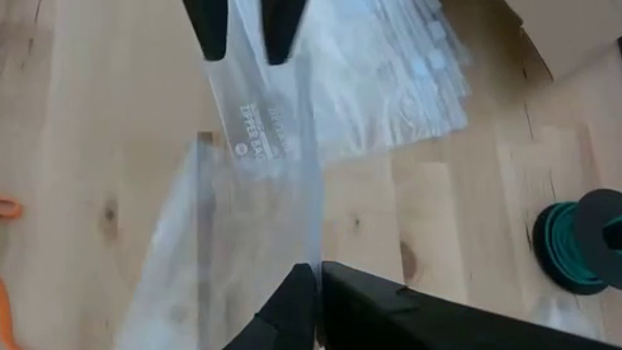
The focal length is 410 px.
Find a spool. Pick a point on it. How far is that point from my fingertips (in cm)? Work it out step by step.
Where the fingertips would meet: pixel (315, 277), depth ≈ 10.9 cm
Spool: pixel (604, 236), depth ≈ 26.7 cm
Ahead = object depth − fingertip depth = 26.7 − 10.9 = 15.8 cm
Right of the fingertips ≈ 20.6 cm
Down from the fingertips ≈ 0.1 cm
Distance = √(ahead² + right² + down²) = √(15.8² + 20.6² + 0.1²) = 26.0 cm
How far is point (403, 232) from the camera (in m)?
0.274
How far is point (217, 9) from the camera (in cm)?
13.7
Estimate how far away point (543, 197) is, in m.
0.303
